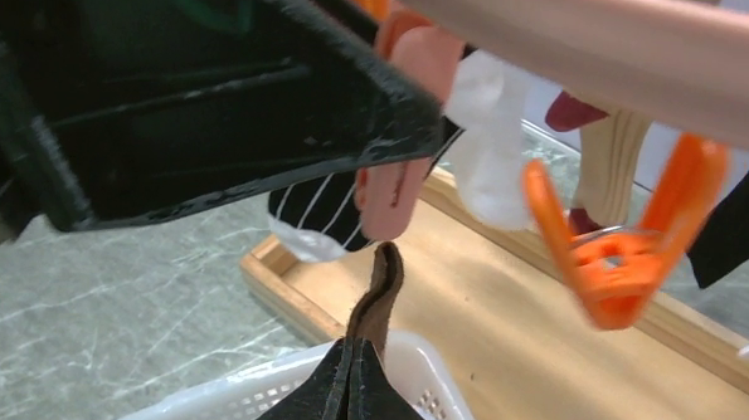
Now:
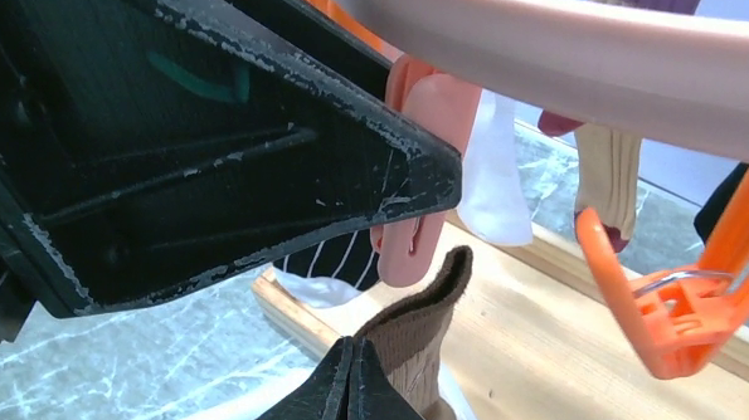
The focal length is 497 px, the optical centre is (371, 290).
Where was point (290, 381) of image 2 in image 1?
[275, 359]
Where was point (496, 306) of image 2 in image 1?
[480, 292]
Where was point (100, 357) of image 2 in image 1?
[79, 329]
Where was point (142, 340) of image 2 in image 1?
[124, 313]
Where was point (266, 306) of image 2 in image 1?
[253, 283]
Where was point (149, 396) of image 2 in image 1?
[131, 370]
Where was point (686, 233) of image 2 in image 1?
hidden
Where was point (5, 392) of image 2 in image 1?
out of view
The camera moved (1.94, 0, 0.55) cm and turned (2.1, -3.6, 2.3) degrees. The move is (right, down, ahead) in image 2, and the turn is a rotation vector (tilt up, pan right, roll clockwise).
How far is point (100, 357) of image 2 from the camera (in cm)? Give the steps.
Match in image 1: (79, 329)
Lens distortion: small
Corrected for the turn = (79, 329) rotated by (-2.1, 3.6, -2.3) degrees = (121, 357)
Parallax in x = 121 − 100 = 21 px
Pixels from centre = 121 − 371 = -250 px
Depth = (focal length × move right − pixels from centre × move ahead) / parallax = (497 × 1.94 − (-250) × 0.55) / 21 = (964.18 − (-137.5)) / 21 = 1101.68 / 21 = 52.5 cm
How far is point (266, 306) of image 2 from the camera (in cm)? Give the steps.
Match in image 1: (253, 283)
Lens distortion: small
Corrected for the turn = (253, 283) rotated by (-2.1, 3.6, -2.3) degrees = (286, 305)
Parallax in x = 286 − 266 = 20 px
Pixels from centre = 286 − 371 = -85 px
Depth = (focal length × move right − pixels from centre × move ahead) / parallax = (497 × 1.94 − (-85) × 0.55) / 20 = (964.18 − (-46.75)) / 20 = 1010.93 / 20 = 50.5 cm
